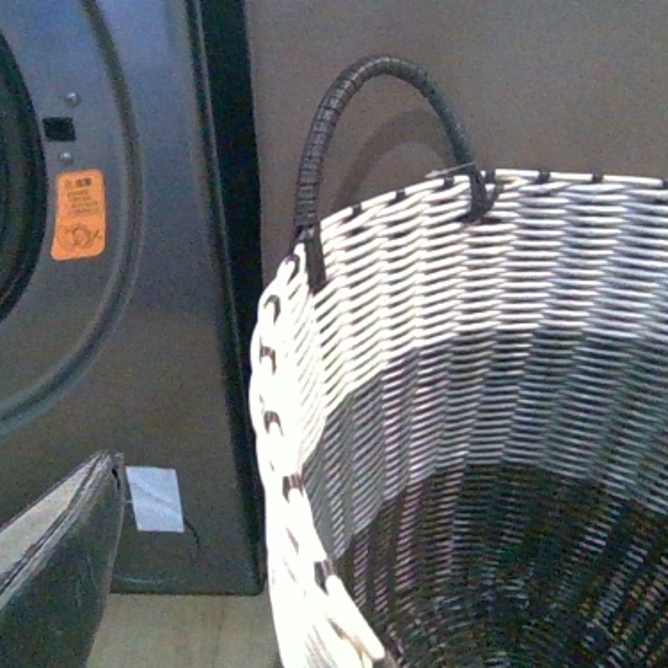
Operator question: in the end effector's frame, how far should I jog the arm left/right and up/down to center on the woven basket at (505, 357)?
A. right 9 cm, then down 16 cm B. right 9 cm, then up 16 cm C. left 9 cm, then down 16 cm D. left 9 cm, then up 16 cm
A. right 9 cm, then down 16 cm
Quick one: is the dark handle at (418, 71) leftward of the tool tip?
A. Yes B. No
B. No
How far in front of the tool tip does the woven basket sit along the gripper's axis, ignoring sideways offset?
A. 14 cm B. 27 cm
B. 27 cm
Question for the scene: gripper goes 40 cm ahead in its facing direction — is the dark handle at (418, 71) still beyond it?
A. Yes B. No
B. No
